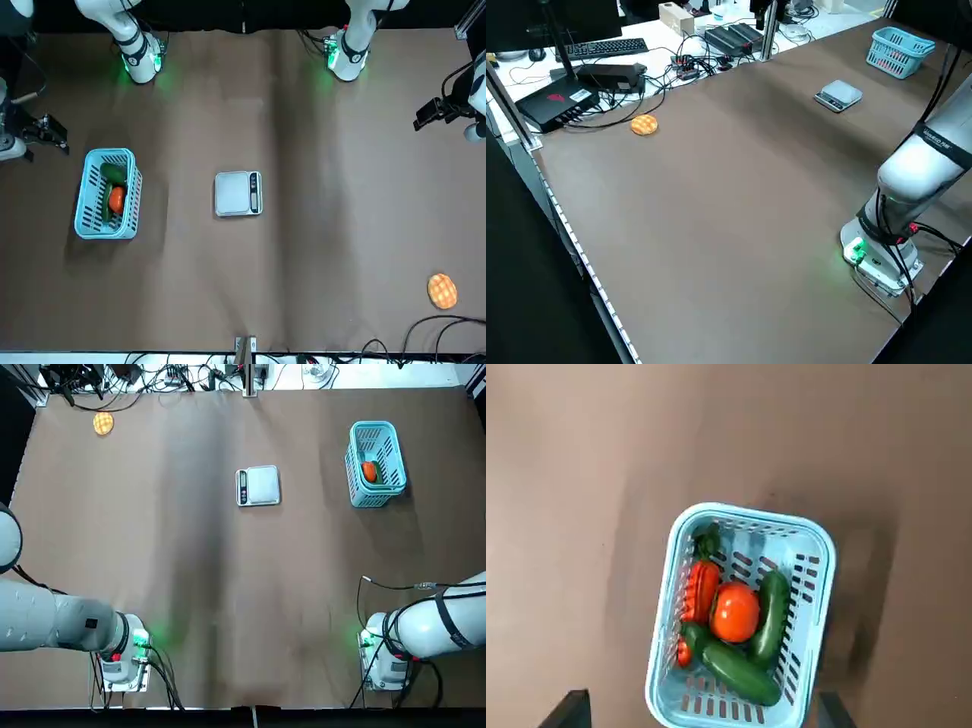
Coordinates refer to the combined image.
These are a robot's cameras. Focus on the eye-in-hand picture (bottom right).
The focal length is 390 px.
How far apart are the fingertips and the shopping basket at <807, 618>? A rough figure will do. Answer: It measures 0.35 m.
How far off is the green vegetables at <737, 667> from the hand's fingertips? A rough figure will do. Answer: The fingertips are 0.39 m from the green vegetables at <737, 667>.
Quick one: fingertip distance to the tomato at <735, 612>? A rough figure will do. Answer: roughly 0.38 m
